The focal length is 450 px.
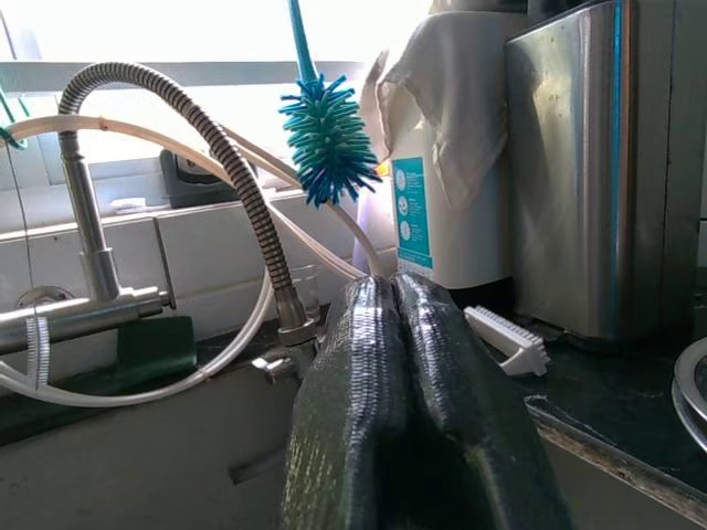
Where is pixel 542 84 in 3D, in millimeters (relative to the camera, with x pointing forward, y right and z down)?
(309, 137, -130)

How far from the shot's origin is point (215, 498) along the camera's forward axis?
0.39 m

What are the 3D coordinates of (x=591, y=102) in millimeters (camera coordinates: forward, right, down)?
(282, 156, -108)

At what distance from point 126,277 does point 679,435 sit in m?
0.38

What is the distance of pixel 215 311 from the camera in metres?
0.41

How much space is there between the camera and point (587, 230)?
0.30 meters

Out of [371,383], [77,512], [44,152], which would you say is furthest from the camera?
[44,152]

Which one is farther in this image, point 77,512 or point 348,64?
point 348,64

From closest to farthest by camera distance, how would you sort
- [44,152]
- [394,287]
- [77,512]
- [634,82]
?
[394,287]
[634,82]
[77,512]
[44,152]

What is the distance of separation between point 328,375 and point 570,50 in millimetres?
308

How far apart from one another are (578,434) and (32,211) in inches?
18.56

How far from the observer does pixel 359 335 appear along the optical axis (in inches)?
2.85

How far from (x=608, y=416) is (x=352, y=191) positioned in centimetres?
20.7

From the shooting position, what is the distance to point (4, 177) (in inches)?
15.26

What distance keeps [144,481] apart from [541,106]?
429mm

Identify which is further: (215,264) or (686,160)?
(215,264)

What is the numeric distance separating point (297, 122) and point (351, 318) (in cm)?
24.7

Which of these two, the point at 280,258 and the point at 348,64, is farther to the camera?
the point at 348,64

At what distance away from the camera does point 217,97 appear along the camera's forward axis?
435mm

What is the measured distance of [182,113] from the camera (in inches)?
10.97

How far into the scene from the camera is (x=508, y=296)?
0.39m

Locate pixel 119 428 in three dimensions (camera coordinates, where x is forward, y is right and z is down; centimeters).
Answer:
(34.5, -18.2, 12.7)

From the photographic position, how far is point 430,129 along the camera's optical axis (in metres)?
0.36
